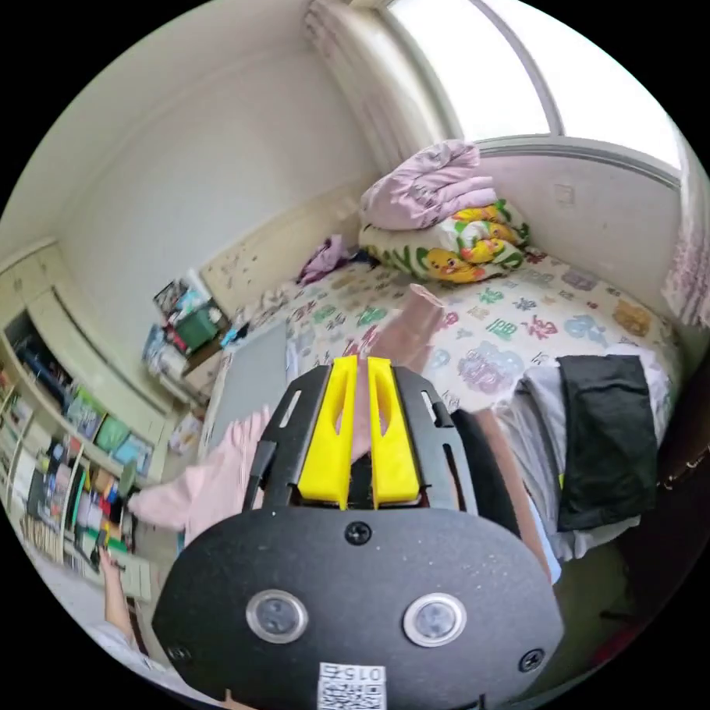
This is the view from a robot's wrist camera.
the surface at (481, 367) depth value: 0.6 m.
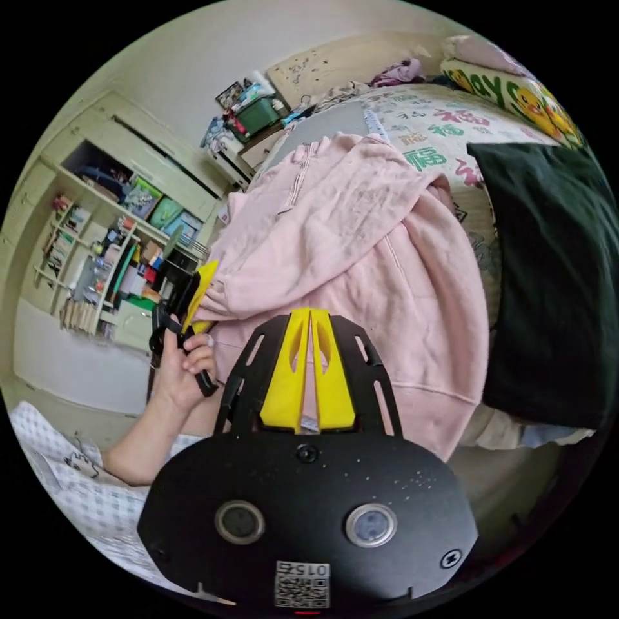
the surface at (342, 298) depth value: 0.3 m.
